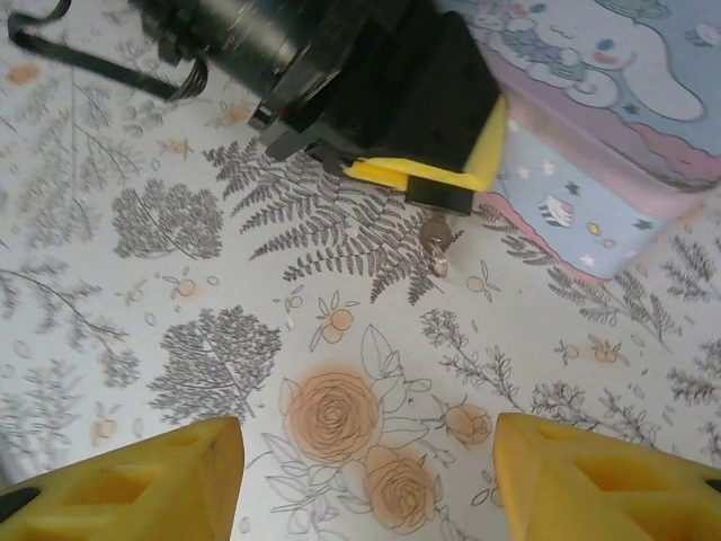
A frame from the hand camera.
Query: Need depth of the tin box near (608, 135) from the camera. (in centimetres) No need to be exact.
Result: Maybe 16 centimetres.
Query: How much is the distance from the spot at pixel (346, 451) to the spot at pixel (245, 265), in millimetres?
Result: Estimated: 104 millimetres.
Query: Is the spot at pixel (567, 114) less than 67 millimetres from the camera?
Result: No.
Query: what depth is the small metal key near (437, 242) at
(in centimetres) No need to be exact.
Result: 22 centimetres, roughly.
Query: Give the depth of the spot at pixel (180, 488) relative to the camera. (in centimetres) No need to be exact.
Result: It's roughly 7 centimetres from the lens.
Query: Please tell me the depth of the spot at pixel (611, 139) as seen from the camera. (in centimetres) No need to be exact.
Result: Close to 16 centimetres.
